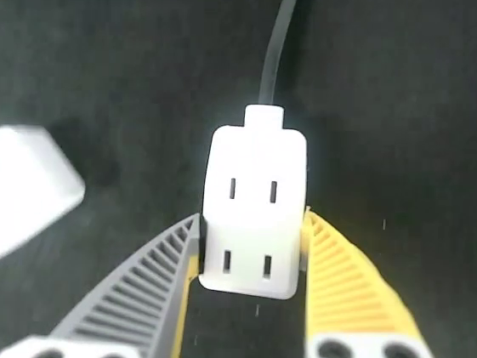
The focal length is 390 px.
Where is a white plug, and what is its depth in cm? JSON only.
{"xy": [257, 167], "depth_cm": 11.3}
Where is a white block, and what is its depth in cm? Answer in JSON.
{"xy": [26, 184], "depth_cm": 11.9}
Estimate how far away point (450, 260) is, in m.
0.129
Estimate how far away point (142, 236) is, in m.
0.139
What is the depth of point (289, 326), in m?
0.136
